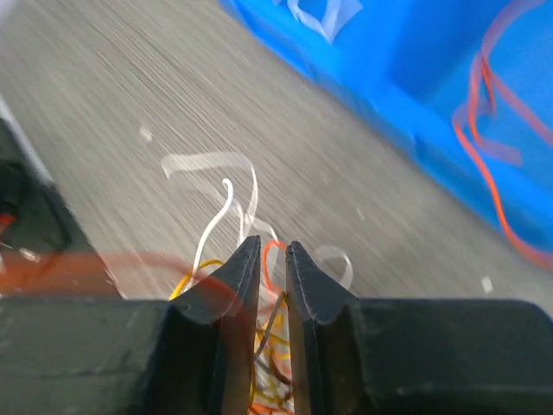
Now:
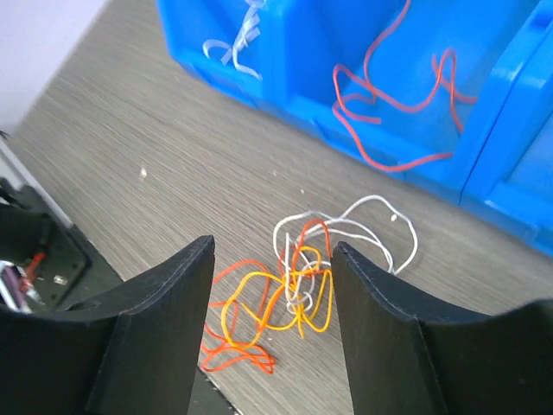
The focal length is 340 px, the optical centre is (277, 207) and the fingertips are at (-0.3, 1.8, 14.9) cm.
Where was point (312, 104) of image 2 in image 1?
[414, 107]
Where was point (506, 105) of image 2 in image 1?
out of view
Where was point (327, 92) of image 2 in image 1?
[428, 83]
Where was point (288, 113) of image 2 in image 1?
[372, 111]
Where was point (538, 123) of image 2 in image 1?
out of view
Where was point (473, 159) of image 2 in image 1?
out of view
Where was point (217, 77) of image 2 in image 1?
[265, 24]
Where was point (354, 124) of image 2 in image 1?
[489, 162]
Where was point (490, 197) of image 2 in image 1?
out of view
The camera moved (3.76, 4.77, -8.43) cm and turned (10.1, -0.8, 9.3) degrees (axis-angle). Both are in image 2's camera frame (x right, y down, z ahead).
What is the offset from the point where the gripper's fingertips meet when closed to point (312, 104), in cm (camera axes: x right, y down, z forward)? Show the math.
Same point in image 1: (414, 107)
Lens distortion: small
With the camera's turn undone = (414, 107) rotated by (-10.1, 0.8, -9.3) degrees = (401, 149)
Disparity in x = 401 - 312 = 89 px
Pixels from centre = 401 - 277 = 124 px
Depth = (focal length · move right - pixels from centre · move ahead) / disparity = (340 · 3.76 - 124 · (-8.43)) / 89 = (1278.4 - (-1045.32)) / 89 = 2323.72 / 89 = 26.1 cm
Right of the camera = (x - centre x) · depth / focal length = (312 - 277) · 26.1 / 340 = 2.7 cm
Down from the camera = (y - centre y) · depth / focal length = (104 - 207) · 26.1 / 340 = -7.9 cm
From the fingertips = (right, down, depth) - fingertips = (2.7, -7.9, 26.1) - (-0.3, 1.8, 14.9) = (3.0, -9.7, 11.2) cm
Would closing now pinch that exact spot? no
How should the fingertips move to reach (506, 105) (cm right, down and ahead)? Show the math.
Same point in image 1: out of view, so can't triangulate
Depth by eye ≈ 15.3 cm
Right of the camera ≈ 10.5 cm
Down from the camera ≈ -4.7 cm
From the fingertips = (right, down, depth) - fingertips = (10.5, -4.7, 15.3) - (-0.3, 1.8, 14.9) = (10.8, -6.5, 0.4) cm
Would closing now pinch that exact spot? no
